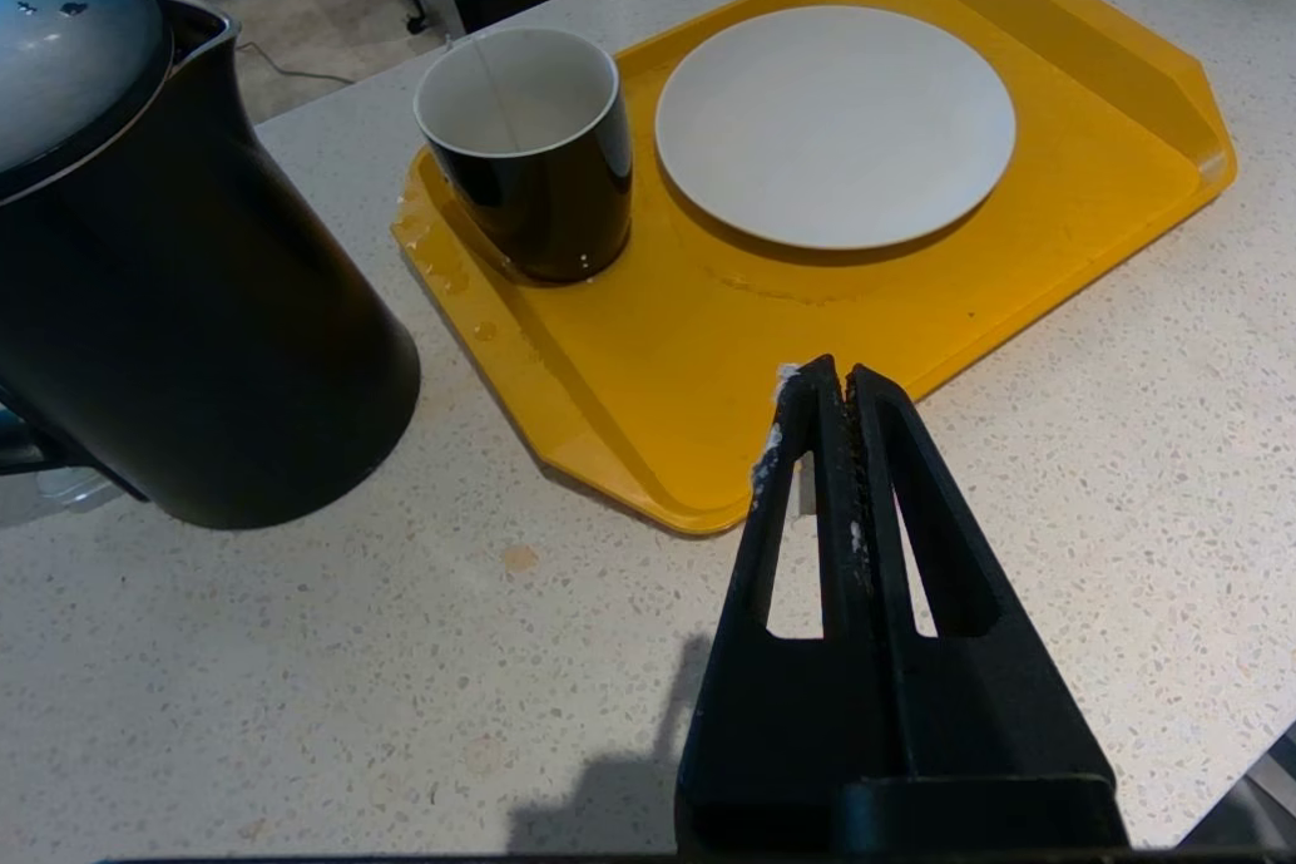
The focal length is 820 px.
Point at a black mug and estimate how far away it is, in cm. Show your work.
Position in the image: (518, 97)
Edge pixels: (505, 29), (551, 281)
Span in the image = sqrt((551 - 505)**2 + (281 - 29)**2) = 256 px
Physical span ~ 11.7 cm
Distance = focal length * physical span / span in the image = 820 * 11.7 / 256 = 37.5 cm
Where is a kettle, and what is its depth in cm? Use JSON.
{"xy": [189, 347], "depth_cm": 28.2}
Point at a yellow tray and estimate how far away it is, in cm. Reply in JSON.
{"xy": [629, 360], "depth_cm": 40.0}
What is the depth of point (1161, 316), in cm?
41.2
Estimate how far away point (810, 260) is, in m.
0.433
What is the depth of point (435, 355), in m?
0.407
